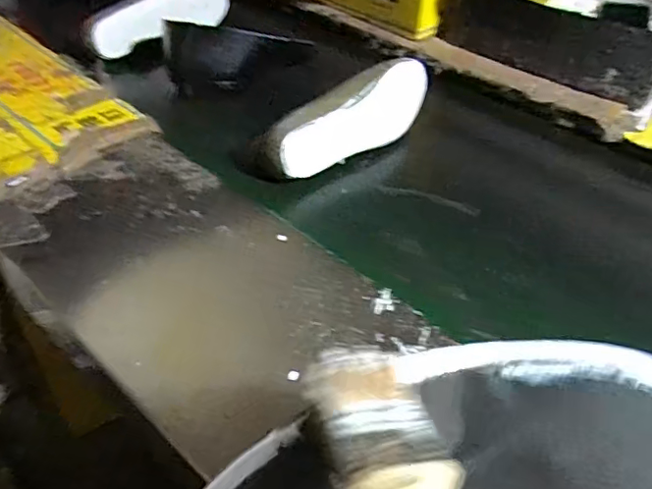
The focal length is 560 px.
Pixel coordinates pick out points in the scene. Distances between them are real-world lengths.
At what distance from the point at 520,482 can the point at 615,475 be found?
42 millimetres

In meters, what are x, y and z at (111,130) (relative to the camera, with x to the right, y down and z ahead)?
(-0.248, -0.132, 0.648)

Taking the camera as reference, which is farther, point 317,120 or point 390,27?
point 390,27

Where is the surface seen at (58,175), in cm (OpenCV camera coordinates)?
(-27.7, -7.2, 57.9)

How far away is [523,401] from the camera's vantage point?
0.250 m

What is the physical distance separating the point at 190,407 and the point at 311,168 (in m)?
0.332

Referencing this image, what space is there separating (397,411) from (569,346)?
0.330 ft

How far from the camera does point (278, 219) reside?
22.63 inches

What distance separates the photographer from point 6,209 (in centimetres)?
52.6

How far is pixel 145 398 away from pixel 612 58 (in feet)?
2.387

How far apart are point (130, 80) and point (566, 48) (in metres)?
0.626

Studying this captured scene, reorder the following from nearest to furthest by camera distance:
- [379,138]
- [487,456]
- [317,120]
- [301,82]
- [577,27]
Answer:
[487,456] → [317,120] → [379,138] → [577,27] → [301,82]

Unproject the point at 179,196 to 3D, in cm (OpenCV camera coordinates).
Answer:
(-15.1, -4.9, 57.8)

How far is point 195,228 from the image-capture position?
0.552m

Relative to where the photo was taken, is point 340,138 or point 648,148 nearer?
point 340,138

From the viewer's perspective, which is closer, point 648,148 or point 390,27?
point 648,148

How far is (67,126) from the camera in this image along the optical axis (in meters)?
0.645

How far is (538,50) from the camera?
83.1cm

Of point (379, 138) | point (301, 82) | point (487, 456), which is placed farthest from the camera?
point (301, 82)

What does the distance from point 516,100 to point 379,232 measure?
33.4cm

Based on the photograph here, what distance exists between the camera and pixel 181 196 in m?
0.576

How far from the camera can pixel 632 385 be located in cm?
25.0

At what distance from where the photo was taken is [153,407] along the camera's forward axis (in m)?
0.388
